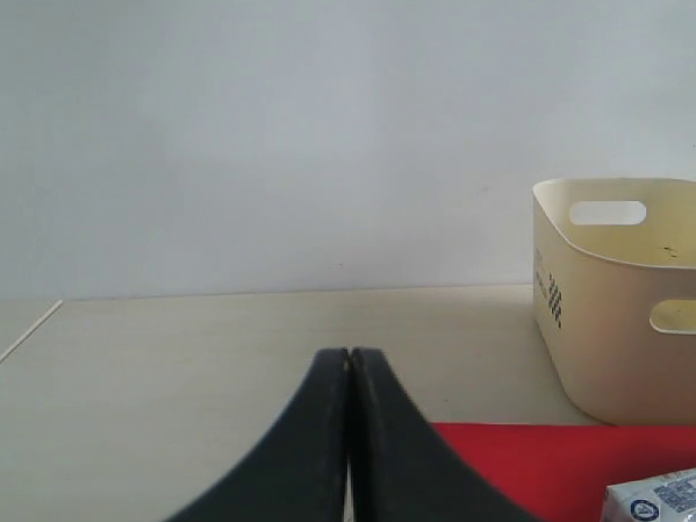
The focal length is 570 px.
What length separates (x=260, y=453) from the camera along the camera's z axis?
0.256 feet

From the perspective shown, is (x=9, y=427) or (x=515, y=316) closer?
(x=9, y=427)

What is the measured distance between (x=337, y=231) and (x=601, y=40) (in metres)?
0.33

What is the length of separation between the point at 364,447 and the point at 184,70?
55.4 centimetres

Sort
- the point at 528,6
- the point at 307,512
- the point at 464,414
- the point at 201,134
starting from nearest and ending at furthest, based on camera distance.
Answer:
the point at 307,512
the point at 464,414
the point at 528,6
the point at 201,134

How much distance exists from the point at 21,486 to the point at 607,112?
60.2cm

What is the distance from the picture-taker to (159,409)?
1.584 feet

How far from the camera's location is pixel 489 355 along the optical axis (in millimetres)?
526

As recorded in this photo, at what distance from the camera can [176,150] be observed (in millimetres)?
605

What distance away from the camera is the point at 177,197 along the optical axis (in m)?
0.63

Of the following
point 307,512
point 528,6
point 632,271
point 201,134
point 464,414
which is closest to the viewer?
point 307,512

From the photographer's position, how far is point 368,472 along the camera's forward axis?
80 millimetres

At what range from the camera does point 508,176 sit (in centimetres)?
60.6

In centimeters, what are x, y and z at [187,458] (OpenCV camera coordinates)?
(-11.7, 14.4, 42.8)

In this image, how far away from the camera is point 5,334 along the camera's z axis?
2.044 ft

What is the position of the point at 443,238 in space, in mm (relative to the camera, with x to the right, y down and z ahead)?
(107, -25, 640)

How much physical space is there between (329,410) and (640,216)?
0.61 m

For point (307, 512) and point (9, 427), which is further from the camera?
point (9, 427)

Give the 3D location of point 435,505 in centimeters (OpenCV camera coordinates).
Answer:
(1.0, 2.8, 6.7)

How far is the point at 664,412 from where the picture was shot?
0.41 metres

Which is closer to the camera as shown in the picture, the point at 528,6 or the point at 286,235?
the point at 528,6

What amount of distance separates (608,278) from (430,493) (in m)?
0.35

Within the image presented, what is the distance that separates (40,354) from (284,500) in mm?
599
